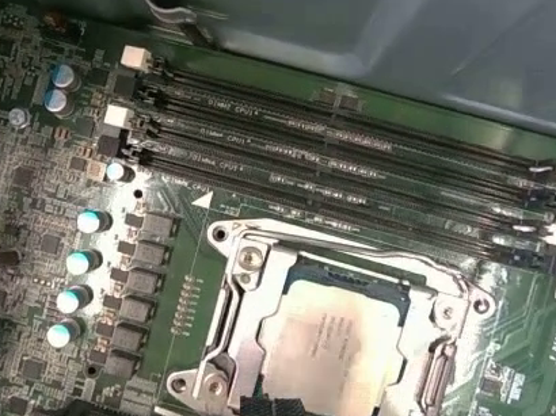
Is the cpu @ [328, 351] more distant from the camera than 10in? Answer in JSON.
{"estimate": false}

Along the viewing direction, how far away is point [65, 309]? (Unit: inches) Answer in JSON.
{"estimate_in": 7.2}

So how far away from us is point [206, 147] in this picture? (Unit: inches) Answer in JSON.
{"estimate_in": 7.5}

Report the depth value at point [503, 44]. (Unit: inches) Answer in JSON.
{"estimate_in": 5.3}

